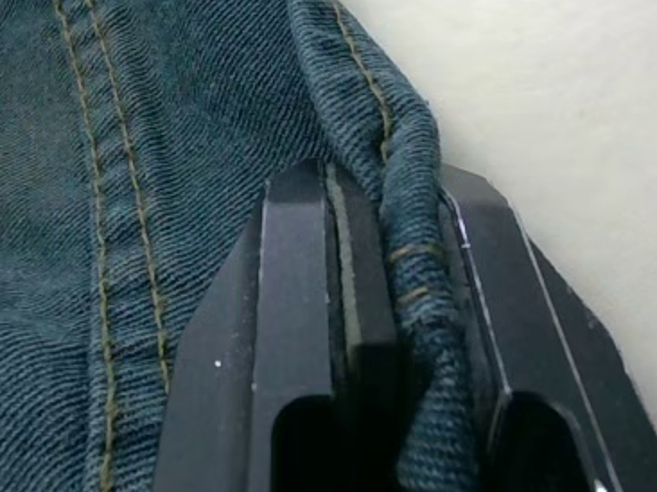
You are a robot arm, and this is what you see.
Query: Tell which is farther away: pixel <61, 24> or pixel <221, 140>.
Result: Pixel <61, 24>.
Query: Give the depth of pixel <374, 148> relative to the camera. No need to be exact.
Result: Around 8 centimetres.
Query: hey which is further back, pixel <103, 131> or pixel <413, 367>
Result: Pixel <103, 131>.
